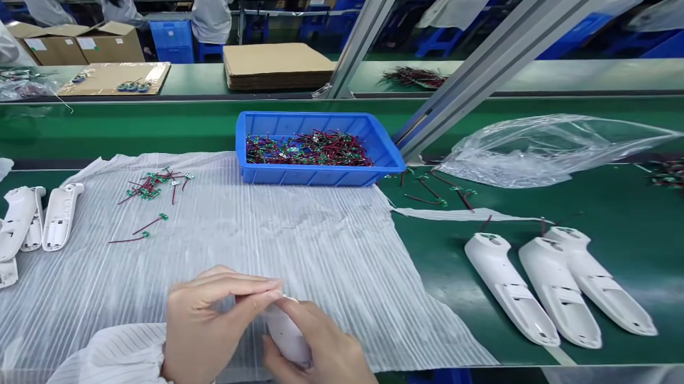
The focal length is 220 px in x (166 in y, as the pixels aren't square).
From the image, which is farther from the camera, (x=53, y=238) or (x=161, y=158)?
(x=161, y=158)

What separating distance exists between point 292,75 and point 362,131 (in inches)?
14.02

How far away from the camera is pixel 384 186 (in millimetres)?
469

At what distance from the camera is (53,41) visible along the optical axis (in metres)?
0.679

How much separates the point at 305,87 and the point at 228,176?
0.519 m

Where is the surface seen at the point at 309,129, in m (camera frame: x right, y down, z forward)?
(-0.055, -0.162, 0.463)

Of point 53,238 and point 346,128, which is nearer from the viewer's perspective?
point 53,238

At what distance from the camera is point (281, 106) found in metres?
0.646

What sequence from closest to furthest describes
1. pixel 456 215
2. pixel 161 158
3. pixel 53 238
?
pixel 53 238
pixel 161 158
pixel 456 215

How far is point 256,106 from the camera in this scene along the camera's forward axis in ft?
2.028

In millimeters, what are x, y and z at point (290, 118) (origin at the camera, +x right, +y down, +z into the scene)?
(-84, -183, 427)

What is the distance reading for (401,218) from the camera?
16.69 inches

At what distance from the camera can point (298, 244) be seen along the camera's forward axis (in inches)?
12.73

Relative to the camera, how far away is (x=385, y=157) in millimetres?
432

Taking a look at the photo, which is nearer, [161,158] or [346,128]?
[161,158]

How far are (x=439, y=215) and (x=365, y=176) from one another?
13.1cm

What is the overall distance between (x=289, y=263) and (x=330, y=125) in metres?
0.342

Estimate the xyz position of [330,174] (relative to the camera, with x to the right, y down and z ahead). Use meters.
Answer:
(-0.016, -0.036, 0.391)

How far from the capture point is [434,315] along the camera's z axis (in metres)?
0.334

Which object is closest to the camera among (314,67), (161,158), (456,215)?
(161,158)

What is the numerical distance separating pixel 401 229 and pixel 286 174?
192 mm

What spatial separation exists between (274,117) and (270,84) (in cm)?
32.2

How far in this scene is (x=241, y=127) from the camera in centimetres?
34.9
